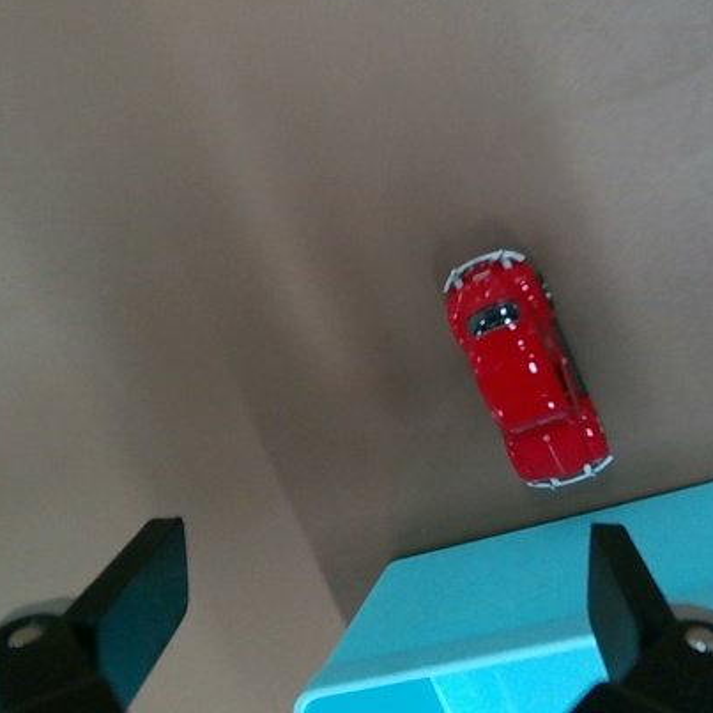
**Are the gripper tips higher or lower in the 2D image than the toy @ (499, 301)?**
lower

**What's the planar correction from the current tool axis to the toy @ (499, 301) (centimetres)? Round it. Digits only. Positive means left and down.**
[-4, -4]

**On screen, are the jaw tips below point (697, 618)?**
no

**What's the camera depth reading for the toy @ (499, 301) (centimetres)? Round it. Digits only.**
30

